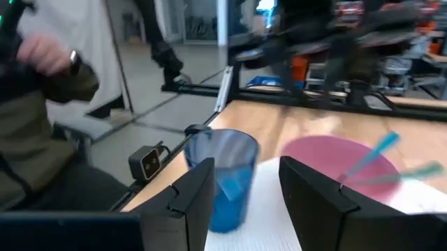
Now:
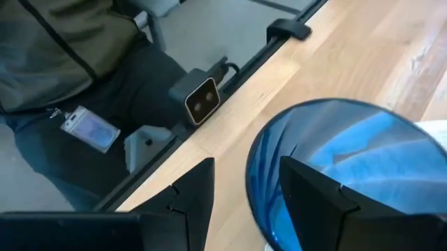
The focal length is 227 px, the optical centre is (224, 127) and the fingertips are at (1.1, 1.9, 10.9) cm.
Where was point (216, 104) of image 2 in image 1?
[158, 167]
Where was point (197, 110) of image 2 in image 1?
[147, 169]
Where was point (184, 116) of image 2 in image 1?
[139, 173]
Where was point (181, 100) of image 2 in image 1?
[138, 159]
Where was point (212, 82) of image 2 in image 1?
[156, 152]
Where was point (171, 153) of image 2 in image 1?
[130, 200]
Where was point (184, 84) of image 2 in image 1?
[137, 152]
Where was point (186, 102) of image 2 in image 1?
[141, 161]
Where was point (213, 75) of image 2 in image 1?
[156, 148]
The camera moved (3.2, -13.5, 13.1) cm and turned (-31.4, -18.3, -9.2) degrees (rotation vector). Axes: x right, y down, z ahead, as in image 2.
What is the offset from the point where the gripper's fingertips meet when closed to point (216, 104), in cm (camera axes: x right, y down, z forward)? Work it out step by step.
In image 1: (158, 167)
Lens distortion: small
With the camera's turn undone = (158, 167) rotated by (31.4, 18.3, 9.2) degrees = (237, 33)
Disparity in y = 33 − 104 = -71 px
Pixels from centre = 33 − 127 = -94 px
Depth = (focal length × move down − pixels from centre × move ahead) ÷ disparity = (227 × (-13.5) − (-94) × 13.1) ÷ (-71) = (-3064.5 − (-1231.4)) ÷ (-71) = -1833.1 ÷ (-71) = 25.8 cm
Right of the camera = (x − centre x) × depth ÷ focal length = (216 − 224) × 25.8 ÷ 227 = -0.9 cm
Down from the camera = (y − centre y) × depth ÷ focal length = (104 − 127) × 25.8 ÷ 227 = -2.6 cm
Offset = (right, down, depth) − fingertips = (-0.9, -2.6, 25.8) − (1.1, 1.9, 10.9) = (-2.0, -4.5, 14.9) cm
Between the fingers? no
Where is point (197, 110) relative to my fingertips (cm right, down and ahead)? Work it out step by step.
In image 1: (147, 169)
Lens distortion: small
With the camera's turn undone = (147, 169) rotated by (31.4, 18.3, 9.2) degrees = (226, 33)
Disparity in y = 33 − 110 = -77 px
Pixels from centre = 33 − 127 = -94 px
Depth = (focal length × move down − pixels from centre × move ahead) ÷ disparity = (227 × (-13.5) − (-94) × 13.1) ÷ (-77) = (-3064.5 − (-1231.4)) ÷ (-77) = -1833.1 ÷ (-77) = 23.8 cm
Right of the camera = (x − centre x) × depth ÷ focal length = (197 − 224) × 23.8 ÷ 227 = -2.8 cm
Down from the camera = (y − centre y) × depth ÷ focal length = (110 − 127) × 23.8 ÷ 227 = -1.8 cm
Offset = (right, down, depth) − fingertips = (-2.8, -1.8, 23.8) − (1.1, 1.9, 10.9) = (-3.9, -3.7, 12.9) cm
Between the fingers? no
